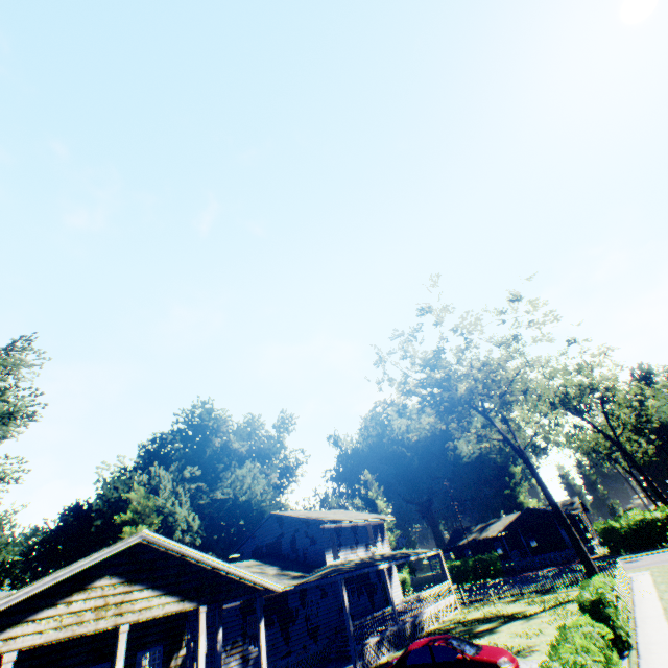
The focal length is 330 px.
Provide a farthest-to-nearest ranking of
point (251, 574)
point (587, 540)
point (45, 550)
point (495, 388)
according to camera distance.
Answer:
point (587, 540) → point (45, 550) → point (495, 388) → point (251, 574)

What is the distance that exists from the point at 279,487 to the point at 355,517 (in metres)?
18.4

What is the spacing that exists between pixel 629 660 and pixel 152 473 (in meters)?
42.9

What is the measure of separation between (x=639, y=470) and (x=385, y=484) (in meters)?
45.0

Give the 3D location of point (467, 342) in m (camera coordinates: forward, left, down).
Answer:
(26.77, -10.66, 0.71)

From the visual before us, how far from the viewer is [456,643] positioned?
12750mm

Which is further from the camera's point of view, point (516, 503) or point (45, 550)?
point (516, 503)

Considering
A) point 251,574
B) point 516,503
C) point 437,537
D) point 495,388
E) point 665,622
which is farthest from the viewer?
point 437,537

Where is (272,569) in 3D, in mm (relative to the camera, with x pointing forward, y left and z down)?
(24578, 4493, 17320)

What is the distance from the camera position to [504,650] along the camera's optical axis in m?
12.4

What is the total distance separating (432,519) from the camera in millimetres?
77438

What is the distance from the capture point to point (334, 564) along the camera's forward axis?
25.5m

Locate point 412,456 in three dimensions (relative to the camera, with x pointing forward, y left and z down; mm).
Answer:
(76688, -18093, 28159)

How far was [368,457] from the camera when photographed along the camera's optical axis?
79812 mm

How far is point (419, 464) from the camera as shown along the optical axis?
2729 inches

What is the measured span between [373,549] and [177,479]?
939 inches

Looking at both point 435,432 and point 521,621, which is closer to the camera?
point 521,621

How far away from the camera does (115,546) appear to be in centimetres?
971

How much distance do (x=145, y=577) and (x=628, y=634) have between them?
18.6m

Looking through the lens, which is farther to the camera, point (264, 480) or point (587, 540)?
point (587, 540)

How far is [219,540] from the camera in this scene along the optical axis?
41.8 meters

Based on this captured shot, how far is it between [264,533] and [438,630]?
626 inches

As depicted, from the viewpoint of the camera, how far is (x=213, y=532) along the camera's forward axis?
43688 millimetres
